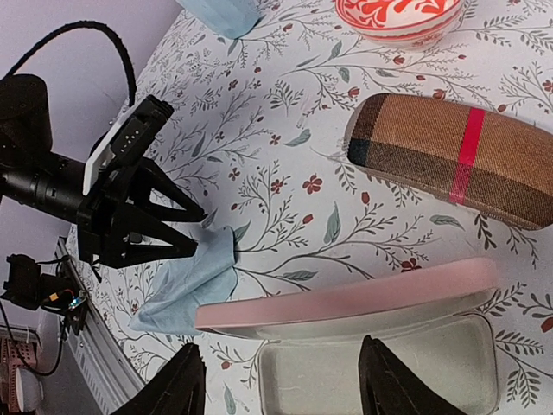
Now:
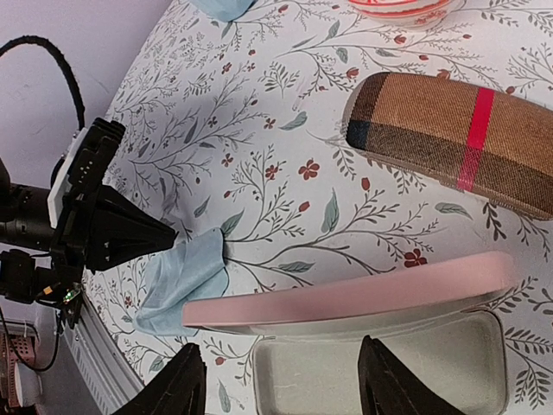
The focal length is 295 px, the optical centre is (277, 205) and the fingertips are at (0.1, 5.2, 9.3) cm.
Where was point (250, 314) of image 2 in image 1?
[256, 316]
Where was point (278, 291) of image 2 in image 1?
[283, 295]
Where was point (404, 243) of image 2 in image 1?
[401, 253]
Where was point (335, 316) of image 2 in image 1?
[338, 316]
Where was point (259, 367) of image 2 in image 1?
[264, 370]
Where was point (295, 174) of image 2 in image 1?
[299, 188]
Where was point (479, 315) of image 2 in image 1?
[471, 318]
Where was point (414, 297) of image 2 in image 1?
[407, 298]
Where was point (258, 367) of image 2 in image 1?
[264, 371]
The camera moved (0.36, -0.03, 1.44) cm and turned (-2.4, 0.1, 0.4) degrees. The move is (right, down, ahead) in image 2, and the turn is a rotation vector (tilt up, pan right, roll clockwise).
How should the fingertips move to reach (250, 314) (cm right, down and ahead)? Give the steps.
Match in image 1: (256, 316)
Lens distortion: small
Corrected for the turn = (256, 316) rotated by (2.4, -0.1, -0.4) degrees = (257, 302)
Disparity in y = 302 - 314 = -12 px
Pixels from centre = 302 - 205 = 97 px
Depth = (focal length * move down - pixels from centre * move ahead) / disparity = (295 * (-0.03) - 97 * 1.44) / (-12) = (-8.85 - 139.68) / (-12) = -148.53 / (-12) = 12.4 cm
Right of the camera ~ -1.2 cm
Down from the camera ~ 4.8 cm
Offset = (right, down, depth) - fingertips = (-1.2, 4.8, 12.4) - (0.1, 5.2, 9.3) = (-1.3, -0.4, 3.1) cm
Would the fingertips close on that exact spot? no
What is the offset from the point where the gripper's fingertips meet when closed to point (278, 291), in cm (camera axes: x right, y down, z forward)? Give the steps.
Match in image 1: (283, 295)
Lens distortion: small
Corrected for the turn = (283, 295) rotated by (2.4, -0.1, -0.4) degrees = (283, 282)
Disparity in y = 282 - 291 = -9 px, too small to triangulate
Depth ~ 11.9 cm
Right of the camera = (x - centre x) * depth / focal length = (278 - 277) * 11.9 / 295 = 0.0 cm
Down from the camera = (y - centre y) * depth / focal length = (291 - 205) * 11.9 / 295 = 3.5 cm
Offset = (right, down, depth) - fingertips = (0.0, 3.5, 11.9) - (0.1, 5.2, 9.3) = (-0.1, -1.7, 2.6) cm
Would the fingertips close on that exact spot? no
